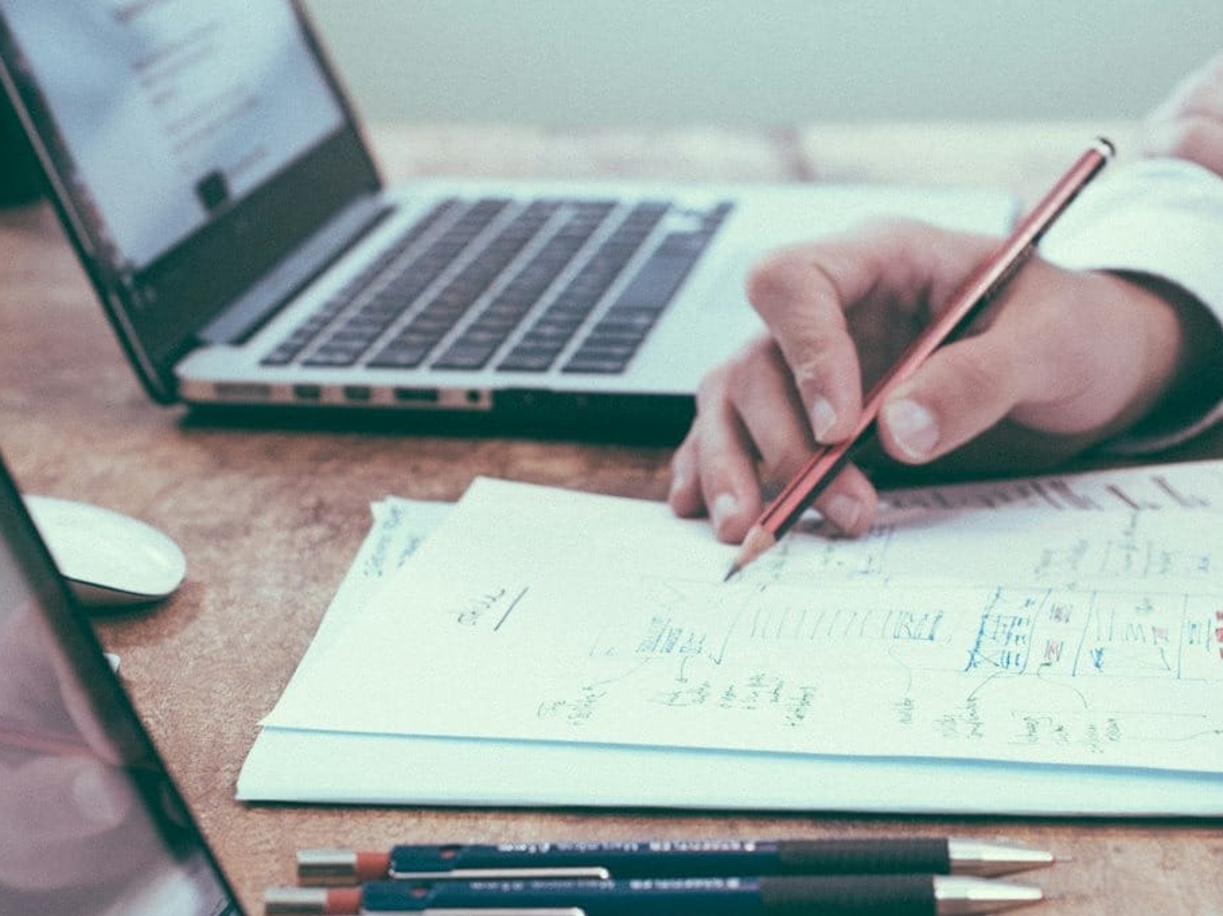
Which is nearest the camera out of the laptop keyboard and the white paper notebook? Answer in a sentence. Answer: Between the white paper notebook and the laptop keyboard, the nearer to the camera turns out to be the white paper notebook.
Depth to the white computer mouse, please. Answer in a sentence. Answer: From where the picture was taken, the white computer mouse is about 22.4 inches away.
